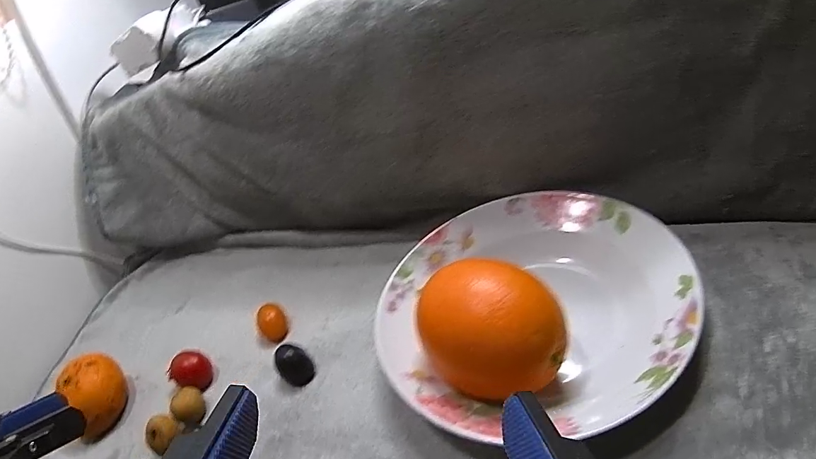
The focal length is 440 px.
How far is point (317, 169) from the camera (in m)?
0.330
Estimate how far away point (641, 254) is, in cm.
22.0
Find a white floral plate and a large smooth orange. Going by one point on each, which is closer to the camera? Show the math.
White floral plate: at (626, 285), depth ≈ 22.0 cm
Large smooth orange: at (488, 323), depth ≈ 17.6 cm
Comparison: 17.6 < 22.0
Closer: large smooth orange
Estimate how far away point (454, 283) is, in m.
0.195
